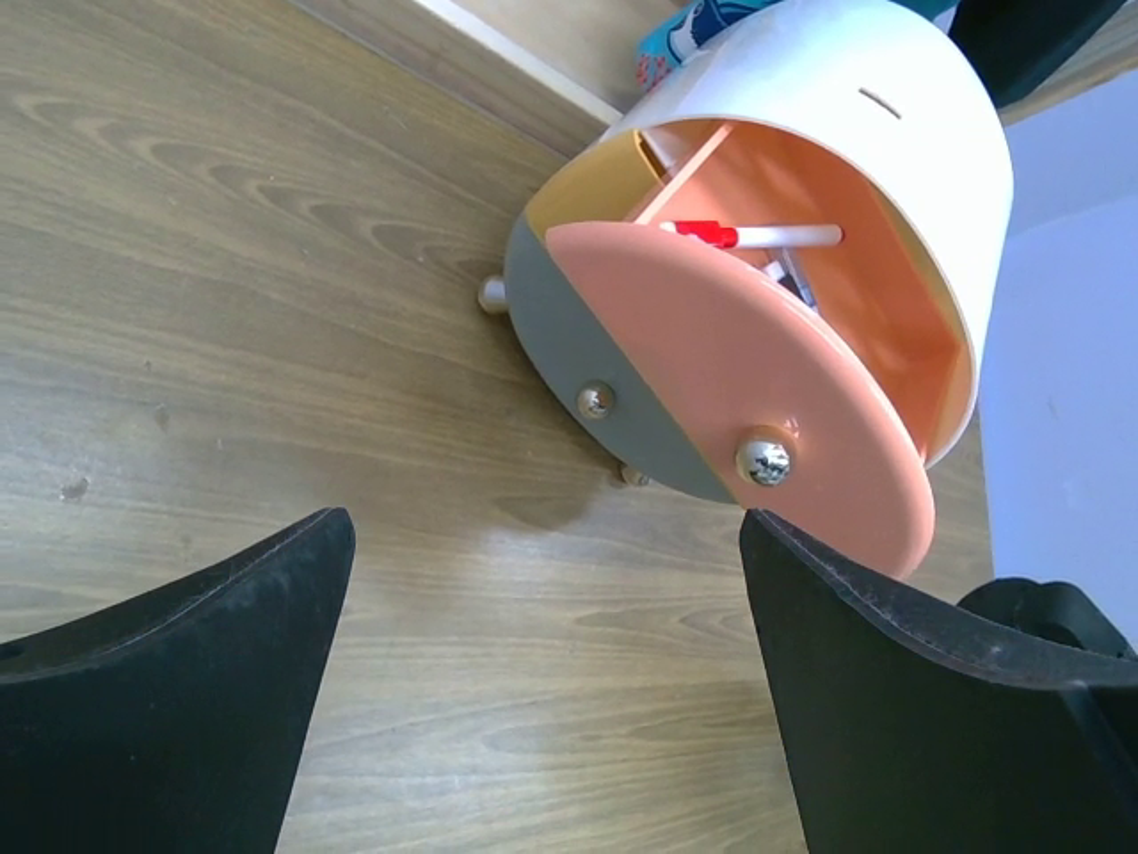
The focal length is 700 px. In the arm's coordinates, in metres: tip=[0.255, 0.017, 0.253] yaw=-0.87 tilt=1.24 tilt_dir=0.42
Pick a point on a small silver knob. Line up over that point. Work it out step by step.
Small silver knob: pixel (594, 399)
Spot straight below the gripper: (248, 578)
Offset right in the image ≈ 0.161 m
Offset up in the image ≈ 0.105 m
Image right, in the arm's axes = (cos(yaw), sin(yaw)) = (cos(-0.87), sin(-0.87)) = (0.645, -0.764)
Image up, in the arm's axes = (-sin(yaw), cos(yaw)) = (0.764, 0.645)
Move = offset right · image right + offset up · image up = 0.161 · (0.645, -0.764) + 0.105 · (0.764, 0.645) = (0.184, -0.055) m
Target = tip + move = (0.255, 0.017) + (0.184, -0.055) = (0.439, -0.038) m
Distance to move = √(0.184² + (-0.055)²) = 0.192 m
Lined up before the move (within 0.02 m)? 0.192 ≥ 0.02, so no
